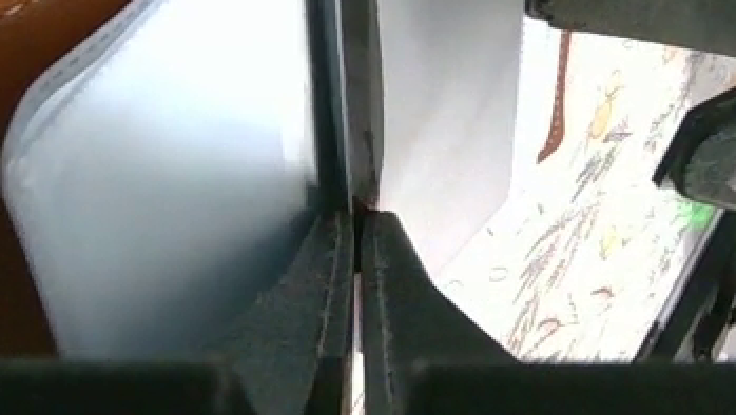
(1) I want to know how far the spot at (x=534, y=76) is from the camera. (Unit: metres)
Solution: It's about 0.19 metres away.
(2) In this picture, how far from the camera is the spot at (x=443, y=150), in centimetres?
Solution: About 17 centimetres.
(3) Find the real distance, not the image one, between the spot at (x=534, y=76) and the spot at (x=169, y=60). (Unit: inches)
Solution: Close to 4 inches.
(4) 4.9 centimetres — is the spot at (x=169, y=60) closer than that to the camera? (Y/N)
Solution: N
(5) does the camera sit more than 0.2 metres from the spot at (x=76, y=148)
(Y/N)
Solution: N
